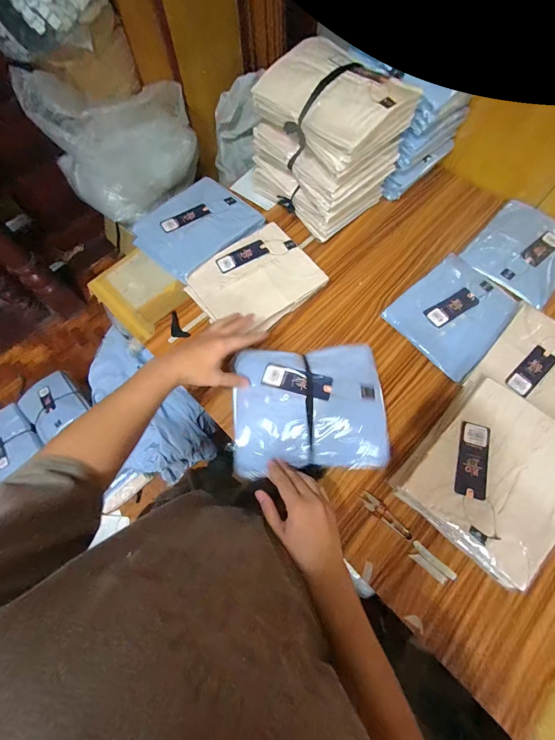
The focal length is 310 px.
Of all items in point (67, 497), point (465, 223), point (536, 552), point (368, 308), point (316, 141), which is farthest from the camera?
point (465, 223)

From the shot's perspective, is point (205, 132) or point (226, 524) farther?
point (205, 132)

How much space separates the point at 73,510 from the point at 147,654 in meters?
0.20

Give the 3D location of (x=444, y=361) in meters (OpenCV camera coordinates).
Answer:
(0.338, -0.017, 0.630)

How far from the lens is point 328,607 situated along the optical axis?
385 millimetres

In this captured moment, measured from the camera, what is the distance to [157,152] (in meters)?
1.28

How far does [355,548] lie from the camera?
0.53 meters

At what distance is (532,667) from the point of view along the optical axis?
46.6cm

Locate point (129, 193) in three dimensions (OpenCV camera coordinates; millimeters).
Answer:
(-637, -760, 1342)

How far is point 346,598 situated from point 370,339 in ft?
1.52

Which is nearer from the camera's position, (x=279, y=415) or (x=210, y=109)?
(x=279, y=415)

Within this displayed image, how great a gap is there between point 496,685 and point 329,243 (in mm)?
856

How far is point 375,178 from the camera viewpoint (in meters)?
0.68

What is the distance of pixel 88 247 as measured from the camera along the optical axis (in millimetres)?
1849

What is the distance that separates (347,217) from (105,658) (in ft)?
2.71

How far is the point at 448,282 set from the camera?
2.241ft

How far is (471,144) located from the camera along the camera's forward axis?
0.77 metres

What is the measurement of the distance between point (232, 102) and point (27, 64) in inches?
30.97

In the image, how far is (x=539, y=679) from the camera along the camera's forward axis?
0.46 m

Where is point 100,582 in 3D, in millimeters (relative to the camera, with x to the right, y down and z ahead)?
(-127, 153, 224)

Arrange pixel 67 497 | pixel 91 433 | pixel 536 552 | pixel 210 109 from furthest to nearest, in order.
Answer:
pixel 210 109 → pixel 536 552 → pixel 91 433 → pixel 67 497

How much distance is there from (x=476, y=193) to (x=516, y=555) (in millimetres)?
815

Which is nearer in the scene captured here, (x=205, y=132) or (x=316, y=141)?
(x=316, y=141)
